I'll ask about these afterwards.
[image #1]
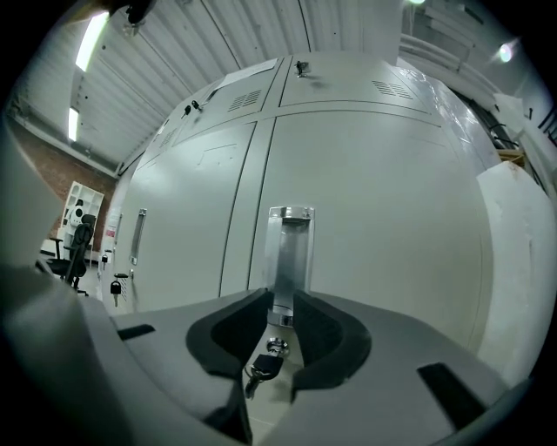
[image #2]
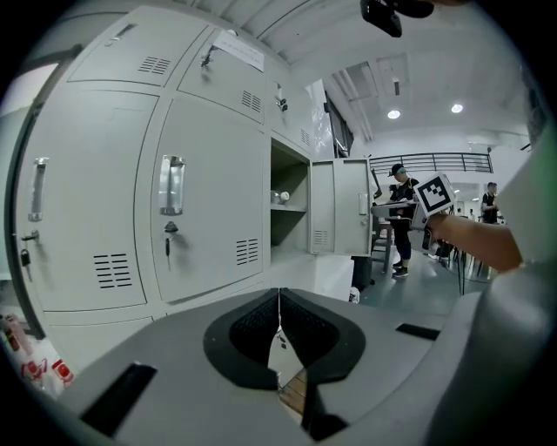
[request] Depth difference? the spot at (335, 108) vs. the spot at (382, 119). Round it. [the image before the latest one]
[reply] 2 cm
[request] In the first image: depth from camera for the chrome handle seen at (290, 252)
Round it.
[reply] 12 cm
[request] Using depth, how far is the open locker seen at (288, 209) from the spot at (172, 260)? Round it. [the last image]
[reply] 43 cm
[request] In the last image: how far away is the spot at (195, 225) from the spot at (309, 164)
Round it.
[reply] 52 cm
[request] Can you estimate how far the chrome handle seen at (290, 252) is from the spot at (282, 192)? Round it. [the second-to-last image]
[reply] 6 cm
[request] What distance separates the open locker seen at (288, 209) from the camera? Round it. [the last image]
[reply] 54 cm
